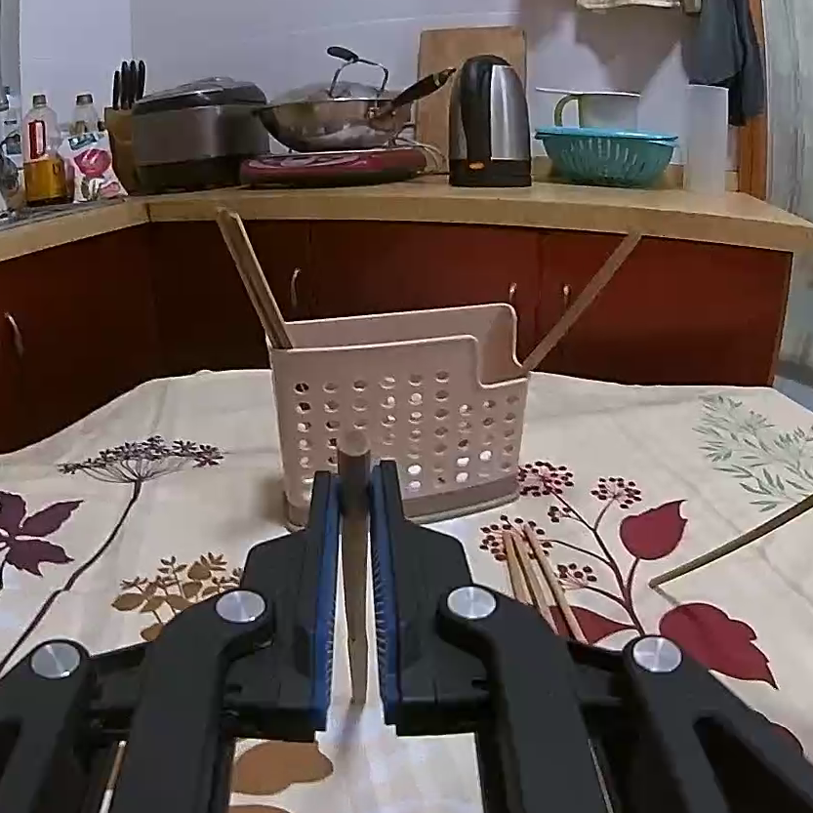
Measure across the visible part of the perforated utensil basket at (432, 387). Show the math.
True span: about 17.9 cm
Edges: (280, 428), (524, 406)
Apparent span = sqrt((524 - 280)^2 + (428 - 406)^2) = 245 px
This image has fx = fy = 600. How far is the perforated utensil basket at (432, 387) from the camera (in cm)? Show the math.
Distance = focal length * true span / apparent span = 600 * 17.9 / 245 = 43.8 cm
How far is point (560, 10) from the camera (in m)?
1.166
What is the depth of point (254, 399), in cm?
69.8
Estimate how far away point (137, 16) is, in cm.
162.7
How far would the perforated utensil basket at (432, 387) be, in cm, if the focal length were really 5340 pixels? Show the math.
Distance = focal length * true span / apparent span = 5340 * 17.9 / 245 = 390.1 cm
